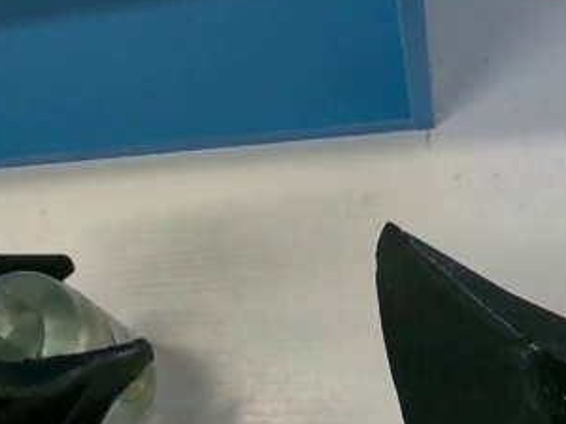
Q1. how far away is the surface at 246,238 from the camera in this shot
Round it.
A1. 44 cm.

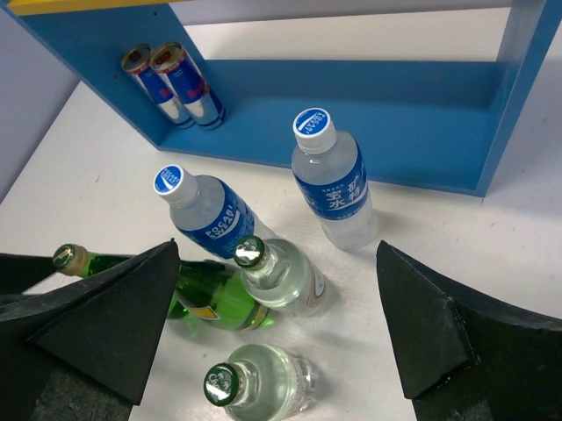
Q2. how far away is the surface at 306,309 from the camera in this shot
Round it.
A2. 35 cm.

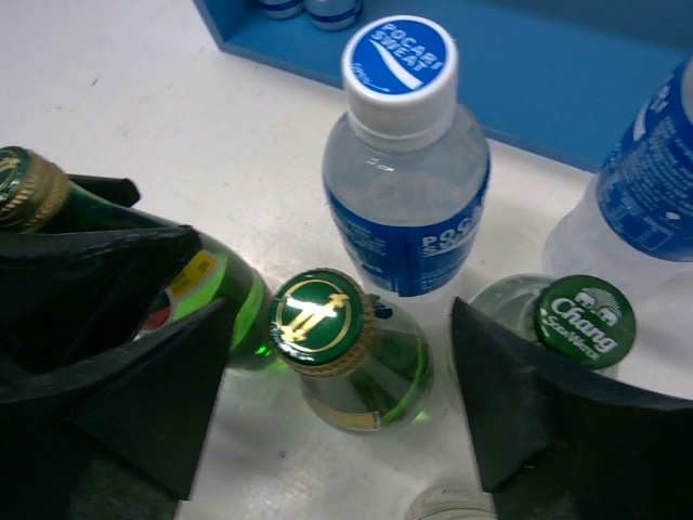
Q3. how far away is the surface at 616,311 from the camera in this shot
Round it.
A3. 12 cm.

